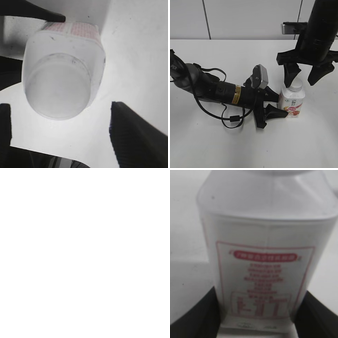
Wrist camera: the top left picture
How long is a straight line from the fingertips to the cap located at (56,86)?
2 cm
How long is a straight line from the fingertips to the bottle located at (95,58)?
4 cm
